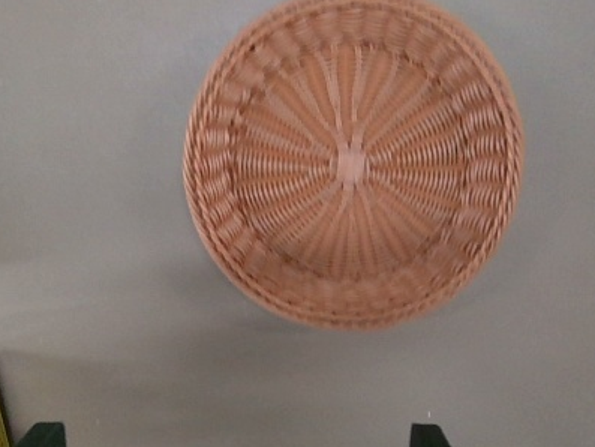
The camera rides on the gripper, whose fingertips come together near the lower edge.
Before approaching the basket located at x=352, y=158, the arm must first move 77 mm right and 70 mm up.
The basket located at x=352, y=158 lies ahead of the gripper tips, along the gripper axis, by 397 mm.
